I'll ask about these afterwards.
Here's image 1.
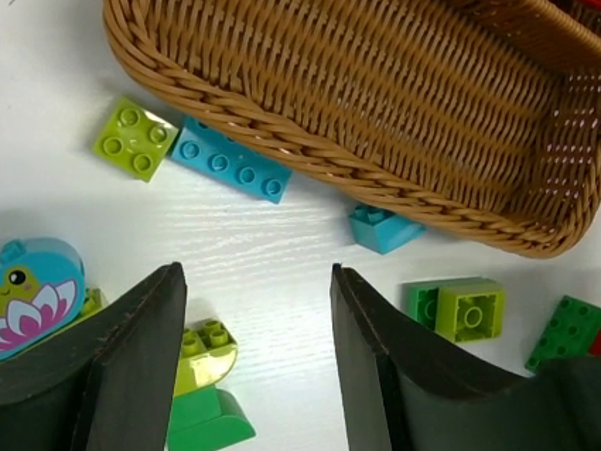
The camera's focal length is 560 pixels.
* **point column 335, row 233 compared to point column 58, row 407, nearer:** point column 58, row 407
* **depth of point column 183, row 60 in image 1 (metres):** 0.272
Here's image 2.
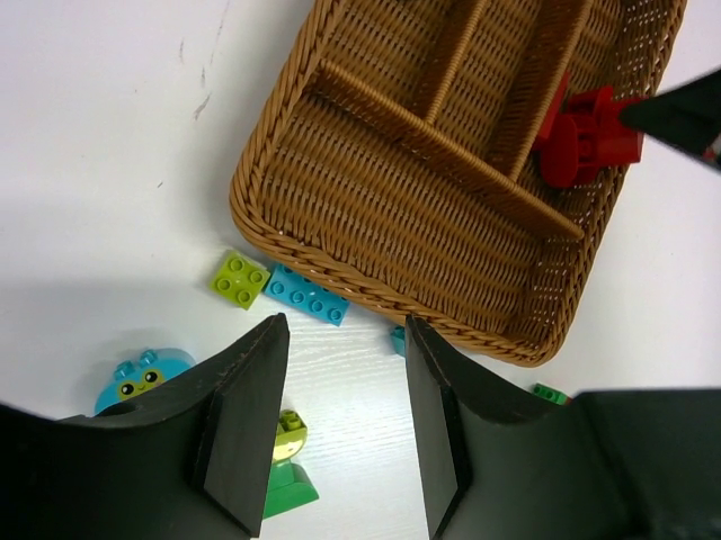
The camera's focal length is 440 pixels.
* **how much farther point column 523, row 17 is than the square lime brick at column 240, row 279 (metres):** 0.089
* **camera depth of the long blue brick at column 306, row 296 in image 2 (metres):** 0.323
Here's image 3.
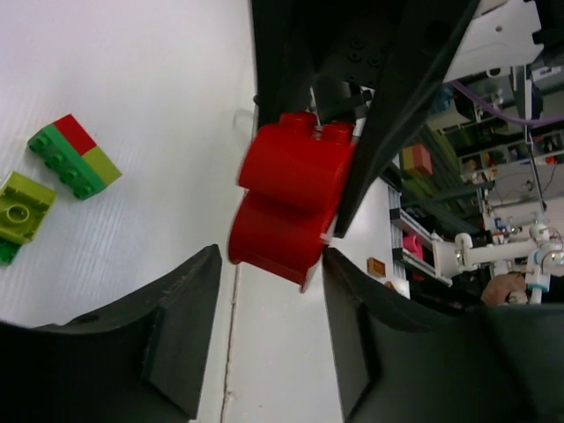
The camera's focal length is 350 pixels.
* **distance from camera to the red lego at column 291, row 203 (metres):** 0.115
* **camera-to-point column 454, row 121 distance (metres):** 5.015
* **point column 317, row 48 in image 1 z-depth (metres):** 0.302
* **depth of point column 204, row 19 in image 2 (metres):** 0.304
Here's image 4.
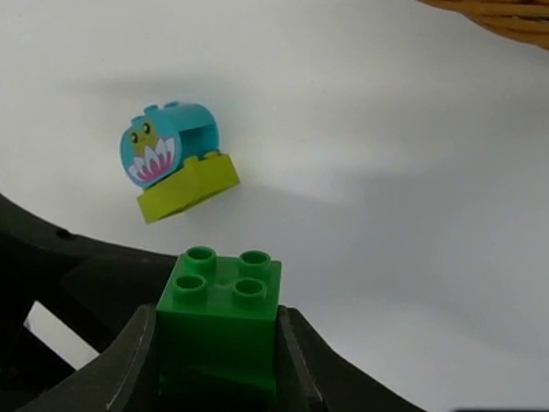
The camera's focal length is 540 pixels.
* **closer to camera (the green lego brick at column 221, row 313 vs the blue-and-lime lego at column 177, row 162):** green lego brick
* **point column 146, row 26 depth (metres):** 0.344
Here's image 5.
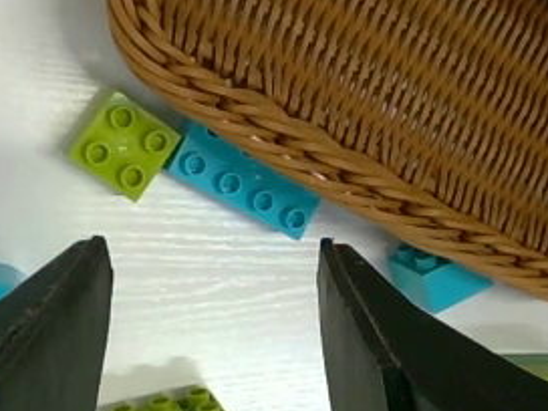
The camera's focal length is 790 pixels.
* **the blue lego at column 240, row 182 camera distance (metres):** 0.308
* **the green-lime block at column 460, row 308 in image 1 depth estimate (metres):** 0.353
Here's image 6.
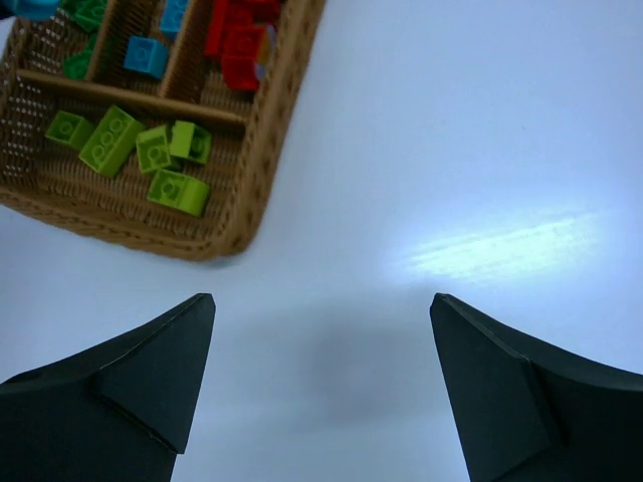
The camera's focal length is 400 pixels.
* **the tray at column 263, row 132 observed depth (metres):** 0.315
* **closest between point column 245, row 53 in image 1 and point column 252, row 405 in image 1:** point column 245, row 53 in image 1
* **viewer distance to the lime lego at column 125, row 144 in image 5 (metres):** 0.292
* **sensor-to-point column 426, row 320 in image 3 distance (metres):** 0.072
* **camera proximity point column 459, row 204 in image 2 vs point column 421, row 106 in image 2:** point column 421, row 106 in image 2
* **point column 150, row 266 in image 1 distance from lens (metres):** 0.299
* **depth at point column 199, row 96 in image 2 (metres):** 0.305
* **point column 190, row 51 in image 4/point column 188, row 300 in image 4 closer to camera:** point column 188, row 300 in image 4
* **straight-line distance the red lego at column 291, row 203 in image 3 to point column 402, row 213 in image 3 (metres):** 0.833
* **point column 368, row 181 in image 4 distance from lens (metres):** 0.270
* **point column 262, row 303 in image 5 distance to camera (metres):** 0.345
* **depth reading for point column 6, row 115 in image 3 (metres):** 0.272
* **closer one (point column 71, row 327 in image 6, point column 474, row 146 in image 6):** point column 474, row 146 in image 6
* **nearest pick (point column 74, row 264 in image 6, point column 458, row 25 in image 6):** point column 458, row 25 in image 6
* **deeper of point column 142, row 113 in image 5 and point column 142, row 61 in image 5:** point column 142, row 113 in image 5
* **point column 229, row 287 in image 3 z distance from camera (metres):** 0.421
